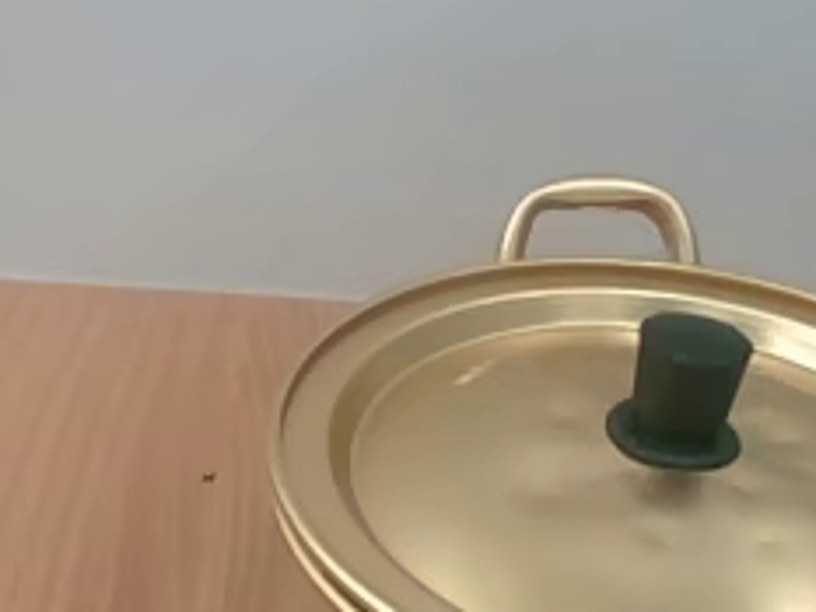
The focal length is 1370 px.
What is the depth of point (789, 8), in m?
0.444
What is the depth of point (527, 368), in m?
0.324
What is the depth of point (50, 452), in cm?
41.0
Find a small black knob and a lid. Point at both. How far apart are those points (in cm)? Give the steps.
Small black knob: pixel (691, 361), depth ≈ 27.2 cm
Lid: pixel (628, 484), depth ≈ 27.7 cm
Difference in the image plane ≈ 2.7 cm
Depth difference = 27.7 - 27.2 = 0.5 cm
Total distance = √(difference in the image plane² + depth difference²) = √(2.7² + 0.5²) = 2.7 cm
